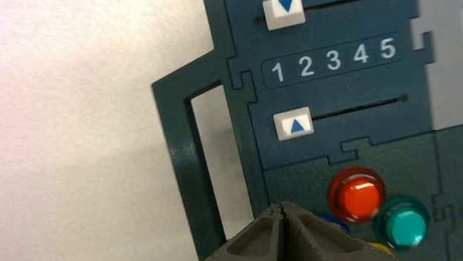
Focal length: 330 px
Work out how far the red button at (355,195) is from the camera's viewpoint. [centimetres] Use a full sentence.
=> The camera is separated from the red button at (355,195) by 17.8 centimetres.
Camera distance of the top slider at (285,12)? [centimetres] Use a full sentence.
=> The camera is separated from the top slider at (285,12) by 15.4 centimetres.
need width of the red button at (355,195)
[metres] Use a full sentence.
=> The estimated width of the red button at (355,195) is 0.032 metres.
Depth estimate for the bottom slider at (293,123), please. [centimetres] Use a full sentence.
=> Seen from the camera, the bottom slider at (293,123) lies at a depth of 16.9 centimetres.
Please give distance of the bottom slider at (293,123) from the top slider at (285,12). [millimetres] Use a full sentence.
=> From the bottom slider at (293,123) to the top slider at (285,12) it is 54 millimetres.
